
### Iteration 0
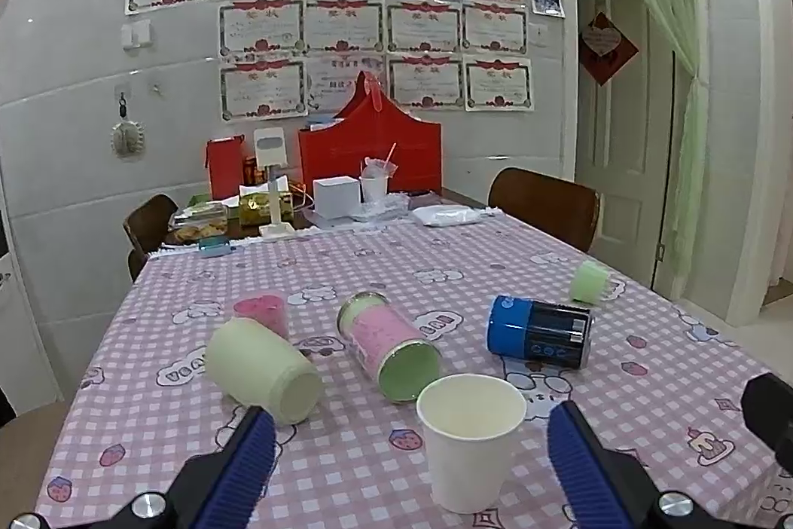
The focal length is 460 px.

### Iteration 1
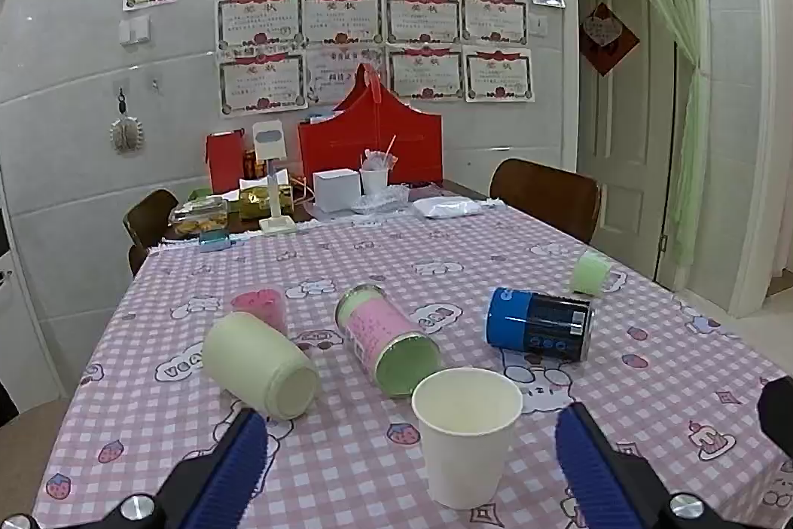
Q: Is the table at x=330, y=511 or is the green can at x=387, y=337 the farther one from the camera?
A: the green can
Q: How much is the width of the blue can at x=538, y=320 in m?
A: 0.066 m
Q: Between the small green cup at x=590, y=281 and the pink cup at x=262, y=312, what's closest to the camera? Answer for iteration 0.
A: the pink cup
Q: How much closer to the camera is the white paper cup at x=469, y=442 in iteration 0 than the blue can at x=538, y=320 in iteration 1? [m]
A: 0.195 m
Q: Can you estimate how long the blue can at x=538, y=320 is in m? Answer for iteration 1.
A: 0.110 m
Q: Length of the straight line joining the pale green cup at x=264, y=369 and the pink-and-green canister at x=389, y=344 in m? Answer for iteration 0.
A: 0.115 m
